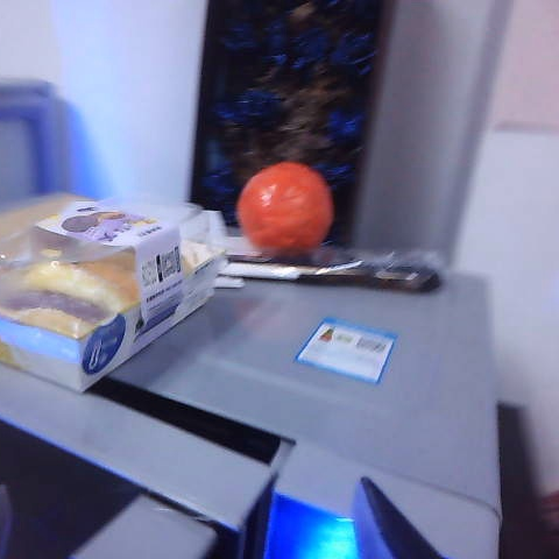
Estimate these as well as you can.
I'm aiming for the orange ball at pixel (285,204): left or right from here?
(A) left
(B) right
B
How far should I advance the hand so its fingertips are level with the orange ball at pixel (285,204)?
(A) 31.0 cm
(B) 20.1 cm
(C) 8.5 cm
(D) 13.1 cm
A
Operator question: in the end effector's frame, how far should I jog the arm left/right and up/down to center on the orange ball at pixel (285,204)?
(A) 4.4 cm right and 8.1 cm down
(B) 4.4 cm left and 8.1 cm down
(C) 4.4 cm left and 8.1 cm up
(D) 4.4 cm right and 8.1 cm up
A
